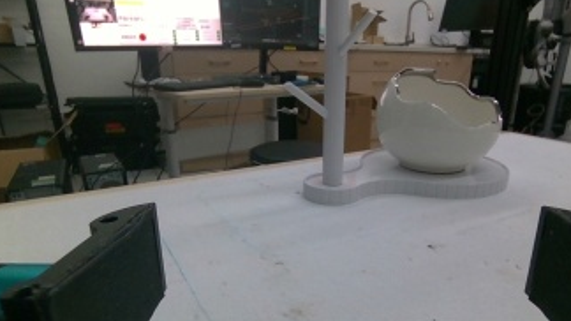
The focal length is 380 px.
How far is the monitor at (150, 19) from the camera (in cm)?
146.7
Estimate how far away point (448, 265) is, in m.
0.26
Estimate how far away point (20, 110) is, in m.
2.47
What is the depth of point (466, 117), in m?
0.46
